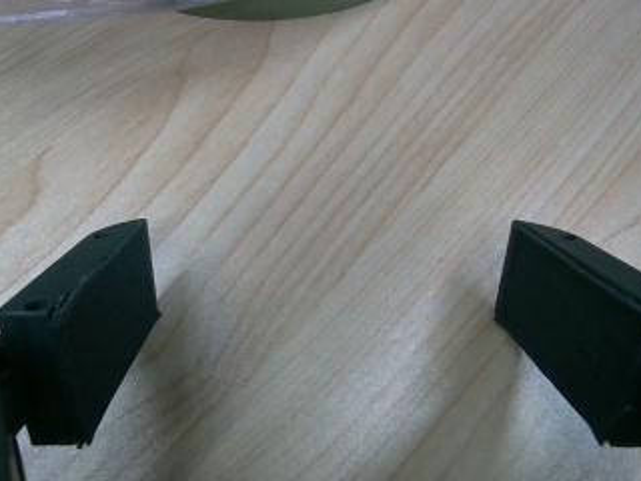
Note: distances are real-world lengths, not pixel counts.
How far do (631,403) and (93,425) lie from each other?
0.081 meters

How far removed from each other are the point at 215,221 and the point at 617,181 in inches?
4.31

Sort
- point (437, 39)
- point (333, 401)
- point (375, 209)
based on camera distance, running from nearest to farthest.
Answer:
point (333, 401) < point (375, 209) < point (437, 39)

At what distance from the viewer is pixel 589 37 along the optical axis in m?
0.148

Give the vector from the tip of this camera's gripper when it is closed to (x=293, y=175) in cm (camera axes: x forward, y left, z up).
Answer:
(0.4, 1.0, 2.5)

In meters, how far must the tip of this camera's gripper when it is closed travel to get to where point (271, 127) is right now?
0.045

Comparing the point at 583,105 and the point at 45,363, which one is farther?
the point at 583,105

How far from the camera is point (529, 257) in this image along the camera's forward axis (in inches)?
3.27

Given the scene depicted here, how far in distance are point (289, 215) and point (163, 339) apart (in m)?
0.043

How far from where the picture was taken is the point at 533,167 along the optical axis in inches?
4.87

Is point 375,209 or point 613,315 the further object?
point 375,209

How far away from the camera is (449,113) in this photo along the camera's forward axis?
0.131 m

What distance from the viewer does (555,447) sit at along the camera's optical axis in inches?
3.65

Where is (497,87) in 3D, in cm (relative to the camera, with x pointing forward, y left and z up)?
(13.6, -5.4, 4.7)

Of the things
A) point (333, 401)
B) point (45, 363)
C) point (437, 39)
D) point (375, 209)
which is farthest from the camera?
point (437, 39)

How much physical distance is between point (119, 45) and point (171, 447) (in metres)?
0.122

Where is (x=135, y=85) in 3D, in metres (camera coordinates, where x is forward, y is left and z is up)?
(0.129, 0.057, 0.047)

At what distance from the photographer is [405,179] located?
12.0cm

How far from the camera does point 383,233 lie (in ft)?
0.368

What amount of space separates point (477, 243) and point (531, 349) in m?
0.034

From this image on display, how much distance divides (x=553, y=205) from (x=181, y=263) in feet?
0.322

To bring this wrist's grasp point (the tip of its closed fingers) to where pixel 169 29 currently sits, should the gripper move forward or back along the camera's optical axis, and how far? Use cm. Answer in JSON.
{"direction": "forward", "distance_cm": 2.6}

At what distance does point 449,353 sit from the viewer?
0.328ft

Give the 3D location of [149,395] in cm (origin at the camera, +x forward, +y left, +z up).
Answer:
(9.2, 3.7, -3.4)

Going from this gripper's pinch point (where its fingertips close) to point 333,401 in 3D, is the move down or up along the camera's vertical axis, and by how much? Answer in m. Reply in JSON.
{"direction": "down", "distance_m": 0.027}

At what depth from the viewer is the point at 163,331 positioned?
9.8cm
